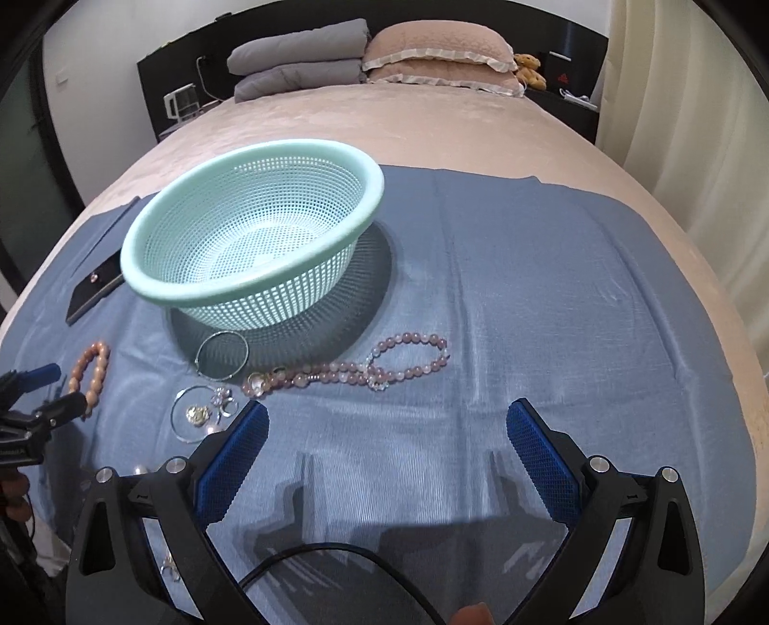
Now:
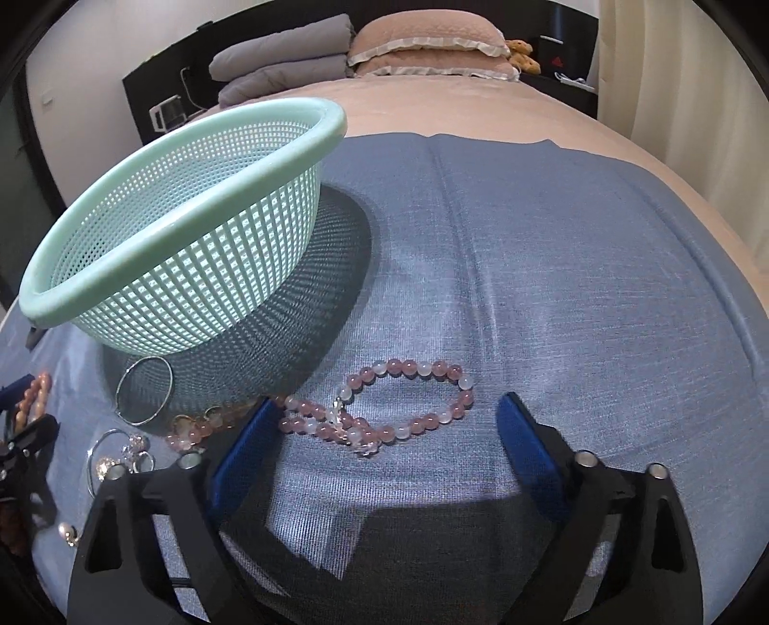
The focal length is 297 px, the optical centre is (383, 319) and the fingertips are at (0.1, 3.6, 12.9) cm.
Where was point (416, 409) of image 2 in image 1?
[416, 362]
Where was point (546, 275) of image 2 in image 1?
[509, 288]
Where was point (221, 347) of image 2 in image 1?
[284, 327]
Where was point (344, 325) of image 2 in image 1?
[375, 314]
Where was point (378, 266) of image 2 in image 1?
[397, 277]
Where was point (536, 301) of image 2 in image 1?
[499, 304]
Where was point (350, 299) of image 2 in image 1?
[378, 298]
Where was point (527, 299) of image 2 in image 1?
[493, 302]
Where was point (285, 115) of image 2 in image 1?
[329, 156]
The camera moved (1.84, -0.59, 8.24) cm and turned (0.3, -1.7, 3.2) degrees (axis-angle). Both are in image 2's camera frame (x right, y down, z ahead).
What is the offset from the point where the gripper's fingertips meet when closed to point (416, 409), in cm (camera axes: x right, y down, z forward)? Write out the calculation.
Same point in image 1: (416, 362)
Lens distortion: small
With the camera's turn undone = (416, 362) rotated by (-0.3, 1.7, -3.2) degrees = (427, 362)
Parallax in y = 362 - 409 = -47 px
Pixels from centre = 362 - 319 = 43 px
Depth = (focal length * move down - pixels from centre * move ahead) / parallax = (297 * (-0.59) - 43 * 8.24) / (-47) = (-175.23 - 354.32) / (-47) = -529.55 / (-47) = 11.3 cm
Right of the camera: about 1.3 cm
Down from the camera: about 3.6 cm
Offset = (right, down, depth) - fingertips = (1.3, 3.6, 11.3) - (0.1, 3.6, 12.9) = (1.2, 0.0, -1.6) cm
Is that point where the fingertips would close? yes
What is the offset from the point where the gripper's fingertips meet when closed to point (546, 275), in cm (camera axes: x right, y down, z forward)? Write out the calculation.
Same point in image 1: (509, 288)
Lens distortion: too large to triangulate
Estimated depth: about 14.7 cm
Right of the camera: about 9.1 cm
Down from the camera: about -2.5 cm
Offset = (right, down, depth) - fingertips = (9.1, -2.5, 14.7) - (0.1, 3.6, 12.9) = (9.0, -6.1, 1.8) cm
Is that point where the fingertips would close? no
